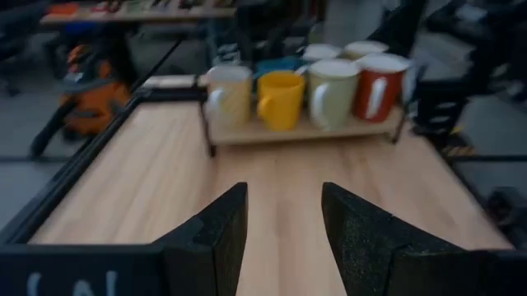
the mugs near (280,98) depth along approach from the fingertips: 40.9 cm.
